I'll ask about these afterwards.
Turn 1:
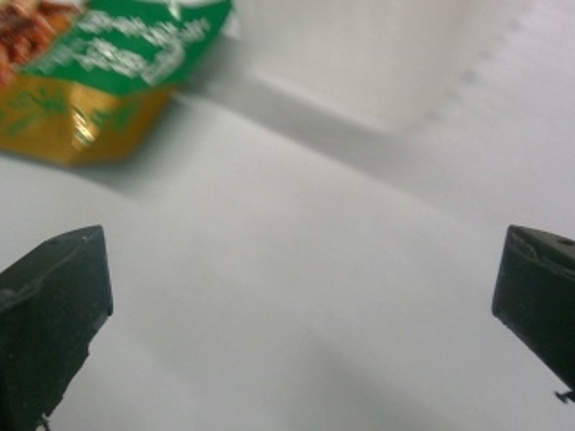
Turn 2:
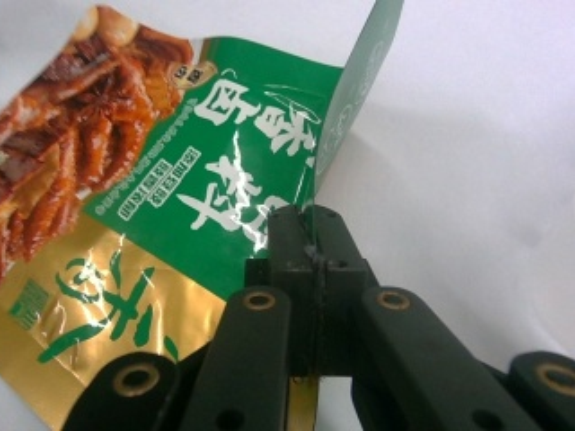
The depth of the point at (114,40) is 8.1 inches.
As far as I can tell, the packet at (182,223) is 5.6 inches from the camera.
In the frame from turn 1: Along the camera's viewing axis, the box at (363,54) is 7.7 inches out.
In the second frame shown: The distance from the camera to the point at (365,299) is 2.9 inches.
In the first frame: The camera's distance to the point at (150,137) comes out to 9.0 inches.
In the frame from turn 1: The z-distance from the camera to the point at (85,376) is 5.9 inches.
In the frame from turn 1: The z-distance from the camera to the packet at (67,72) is 9.8 inches.
